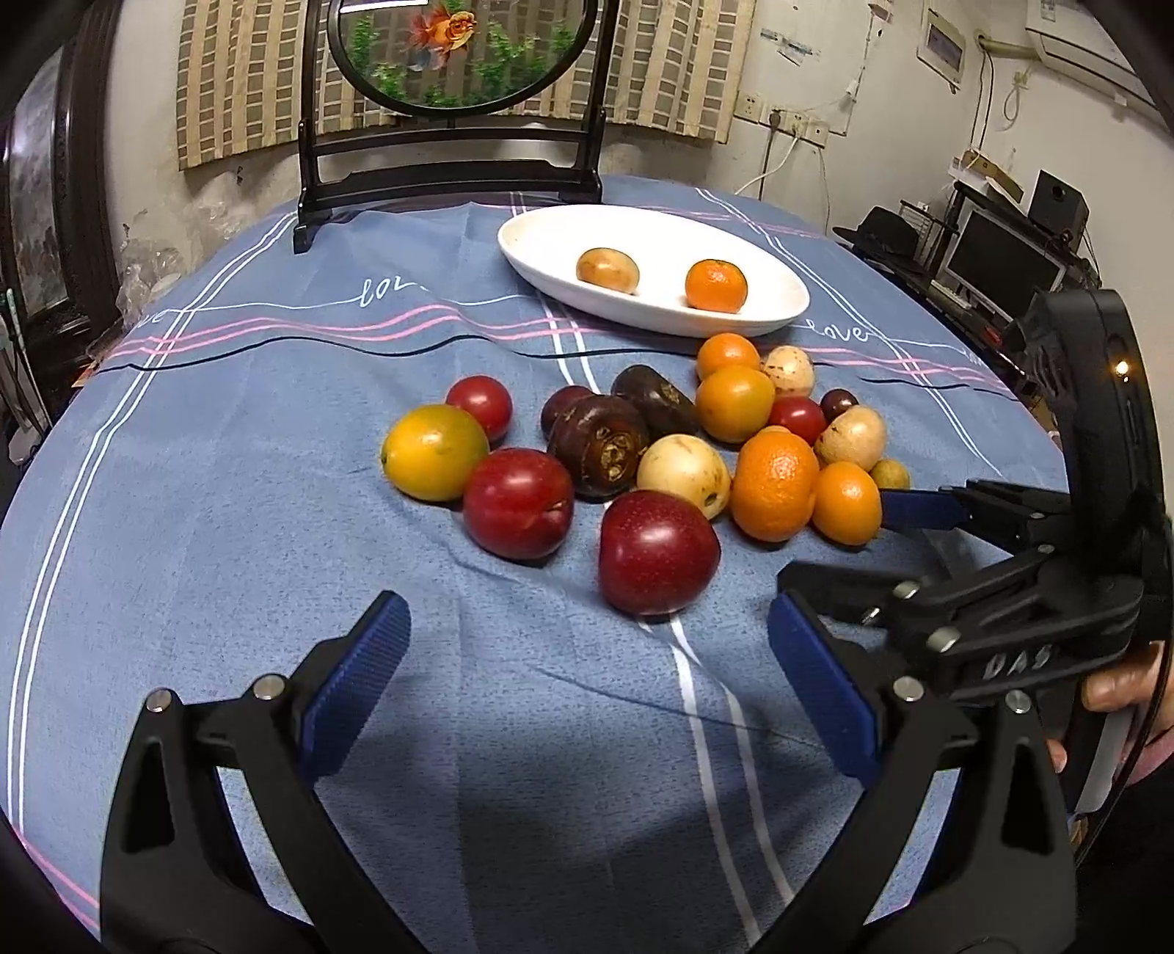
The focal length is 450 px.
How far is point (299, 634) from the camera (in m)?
0.124
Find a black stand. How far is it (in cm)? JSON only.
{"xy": [449, 179], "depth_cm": 43.7}
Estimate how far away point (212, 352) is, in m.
0.215
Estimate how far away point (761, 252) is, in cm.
38.1
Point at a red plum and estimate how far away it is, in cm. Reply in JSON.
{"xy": [658, 552], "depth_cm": 13.3}
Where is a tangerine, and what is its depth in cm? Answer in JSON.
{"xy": [717, 284], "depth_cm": 28.9}
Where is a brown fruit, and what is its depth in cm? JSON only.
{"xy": [607, 269], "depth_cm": 28.5}
